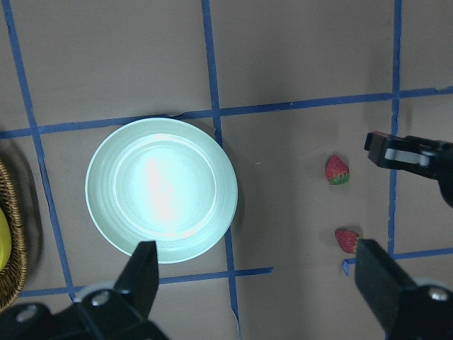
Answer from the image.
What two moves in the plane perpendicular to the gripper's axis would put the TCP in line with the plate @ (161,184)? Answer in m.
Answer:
left by 0.115, down by 0.043
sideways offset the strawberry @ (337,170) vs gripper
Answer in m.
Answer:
right by 0.121
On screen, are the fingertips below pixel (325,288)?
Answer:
no
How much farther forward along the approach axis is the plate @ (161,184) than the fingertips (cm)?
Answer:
28.7
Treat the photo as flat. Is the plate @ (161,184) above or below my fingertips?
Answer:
above
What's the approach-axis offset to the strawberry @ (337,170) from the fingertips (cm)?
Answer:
28.3
